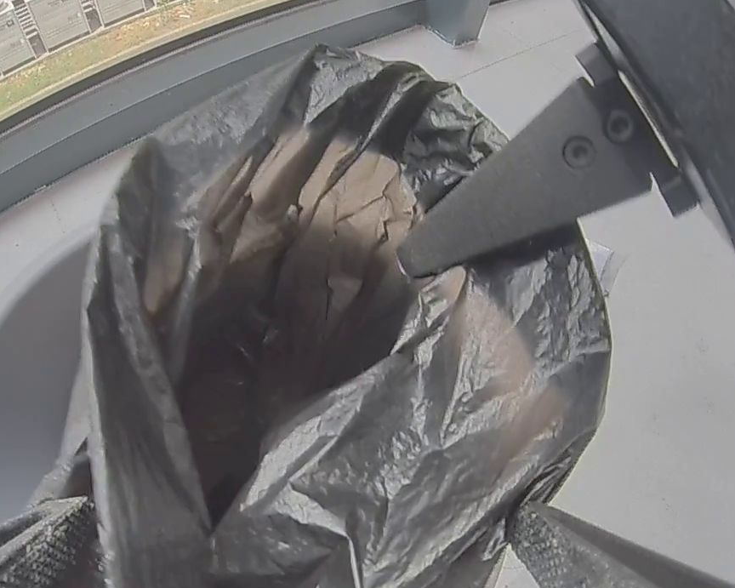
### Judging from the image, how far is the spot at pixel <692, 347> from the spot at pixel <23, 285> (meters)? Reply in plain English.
The direct distance between the spot at pixel <692, 347> and the spot at pixel <23, 285> works out to 0.656 m.

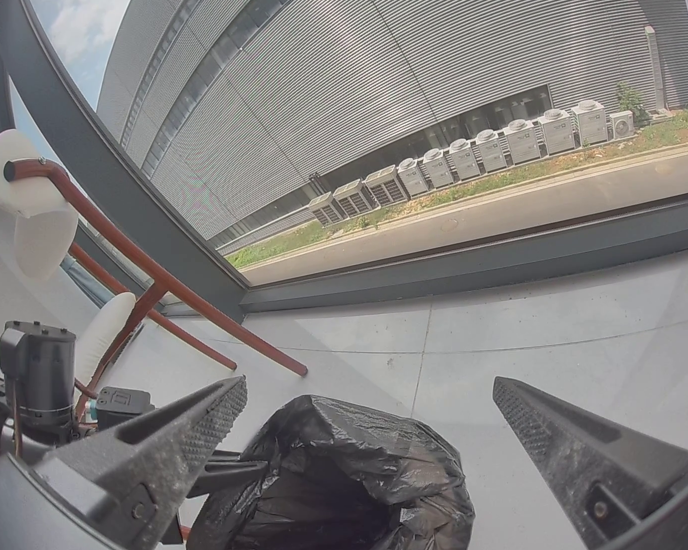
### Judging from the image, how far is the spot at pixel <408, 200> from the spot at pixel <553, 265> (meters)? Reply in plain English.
The direct distance between the spot at pixel <408, 200> and the spot at pixel <553, 265> works out to 0.306 m.

